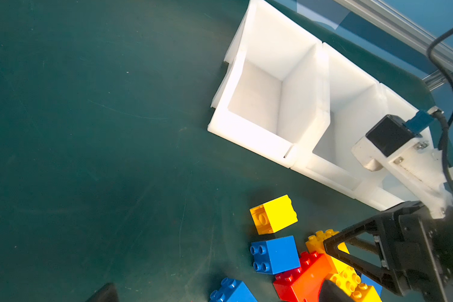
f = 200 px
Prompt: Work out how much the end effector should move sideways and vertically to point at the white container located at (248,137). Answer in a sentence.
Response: To face the white container located at (248,137) head-on, the hand should translate 1.4 inches right and 0.0 inches up.

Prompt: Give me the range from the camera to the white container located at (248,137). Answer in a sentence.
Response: The white container located at (248,137) sits 9.8 inches from the camera.

